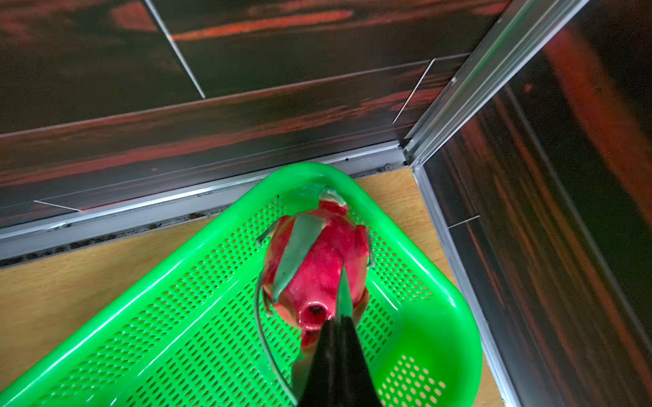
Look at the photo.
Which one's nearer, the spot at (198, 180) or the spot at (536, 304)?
The spot at (536, 304)
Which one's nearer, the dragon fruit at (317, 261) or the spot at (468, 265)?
The dragon fruit at (317, 261)
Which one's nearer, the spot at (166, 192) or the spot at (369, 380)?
The spot at (369, 380)
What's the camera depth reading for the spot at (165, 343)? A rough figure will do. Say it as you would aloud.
Two hundred forty-nine millimetres
